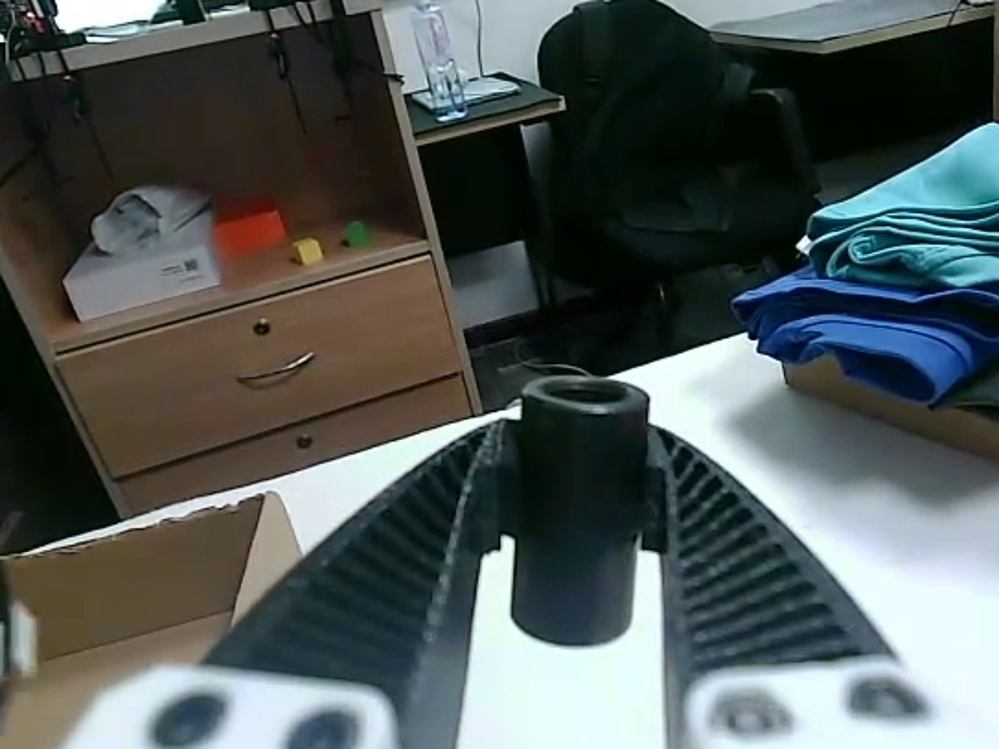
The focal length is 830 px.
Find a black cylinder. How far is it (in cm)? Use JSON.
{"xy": [582, 433], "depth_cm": 12.0}
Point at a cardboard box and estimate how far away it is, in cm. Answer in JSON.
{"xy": [103, 286], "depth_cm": 93.5}
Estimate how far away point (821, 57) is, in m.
1.581
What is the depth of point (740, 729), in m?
0.072
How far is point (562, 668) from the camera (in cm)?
28.4
